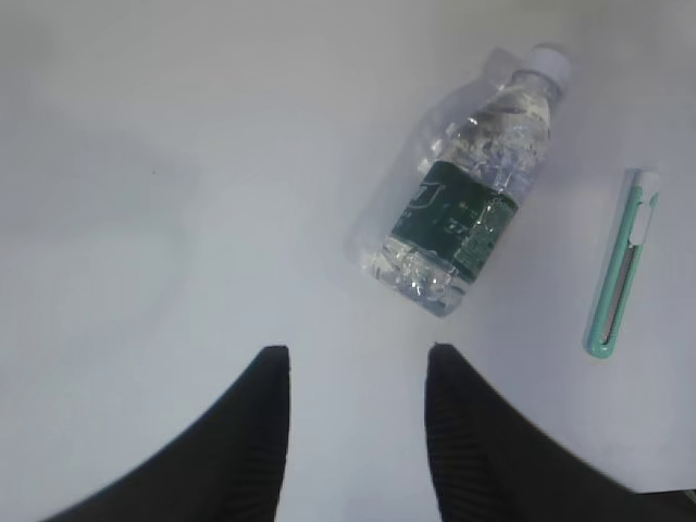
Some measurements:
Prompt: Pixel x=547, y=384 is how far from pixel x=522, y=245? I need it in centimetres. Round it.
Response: 9 cm.

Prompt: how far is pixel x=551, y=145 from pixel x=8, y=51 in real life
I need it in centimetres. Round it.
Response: 39 cm.

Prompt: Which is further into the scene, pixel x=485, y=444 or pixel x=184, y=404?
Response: Pixel x=184, y=404.

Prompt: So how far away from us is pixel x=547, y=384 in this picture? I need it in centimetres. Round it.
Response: 36 cm.

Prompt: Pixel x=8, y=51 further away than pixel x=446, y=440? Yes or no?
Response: Yes.

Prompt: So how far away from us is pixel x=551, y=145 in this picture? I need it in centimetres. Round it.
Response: 37 cm.

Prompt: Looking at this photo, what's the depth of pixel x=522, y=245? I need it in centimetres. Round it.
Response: 37 cm.

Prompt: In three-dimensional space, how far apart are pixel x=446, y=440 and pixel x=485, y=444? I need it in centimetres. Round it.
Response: 2 cm.

